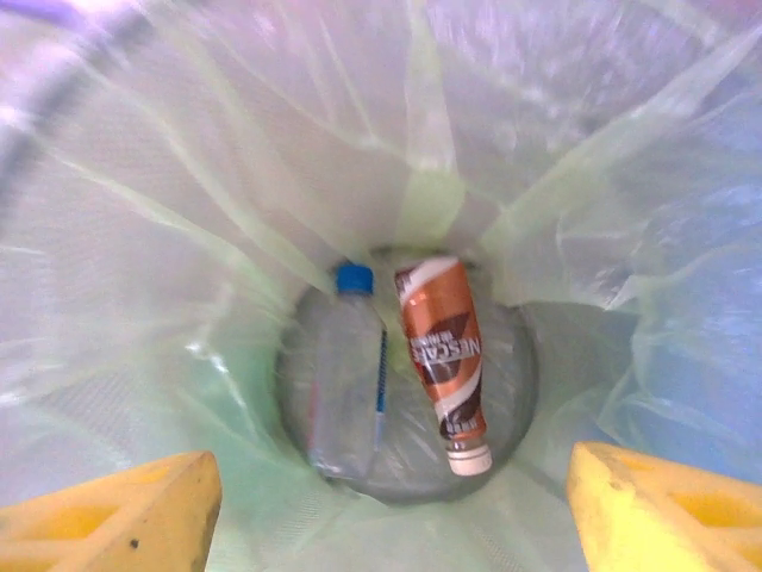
**Question:** If this image were a map with north pointing down, which of the blue cap at pixel (355, 279) or the pale green liner would lie further north?
**Answer:** the blue cap

**Question:** Suppose this photo were printed on window glass so it reads correctly from indoors. Seen from indoors, is the pale green liner to the right or left of the brown coffee bottle at pixel (443, 359)?
**Answer:** left

**Question:** Say the pale green liner is blown rightward. Does it drift toward the edge or the middle of the image?
**Answer:** the middle

**Question:** Would a line sliding down from the top of the photo reach the pale green liner before the brown coffee bottle at pixel (443, 359)?
**Answer:** yes

**Question:** If the camera may only move in a straight line, which of the pale green liner or the blue cap at pixel (355, 279) is the longer trip to bump?
**Answer:** the blue cap

